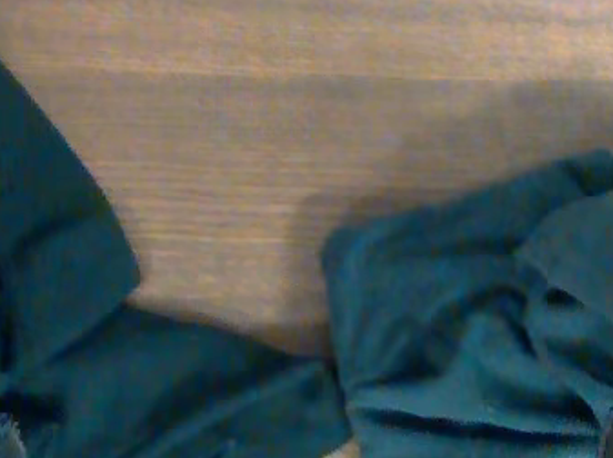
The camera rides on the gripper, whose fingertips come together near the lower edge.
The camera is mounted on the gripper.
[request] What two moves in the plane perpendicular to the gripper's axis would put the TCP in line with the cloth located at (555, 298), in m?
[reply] Go 0.120m right and 0.087m down.
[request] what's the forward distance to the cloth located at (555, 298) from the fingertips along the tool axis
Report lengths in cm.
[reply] 18.0cm in the pointing direction.
